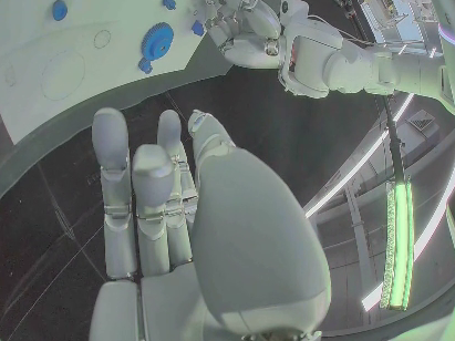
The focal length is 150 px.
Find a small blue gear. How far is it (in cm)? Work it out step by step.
Position in the image: (157, 40)
Edge pixels: (148, 59), (166, 23)
Apparent size = √((166 − 148)² + (59 − 23)²) = 40 px
Actual size ≈ 5.7 cm
Depth = focal length × actual size / apparent size = 150 × 5.7 / 40 = 21.4 cm
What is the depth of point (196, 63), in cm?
41.0
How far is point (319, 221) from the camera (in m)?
2.586
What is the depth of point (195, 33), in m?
0.259
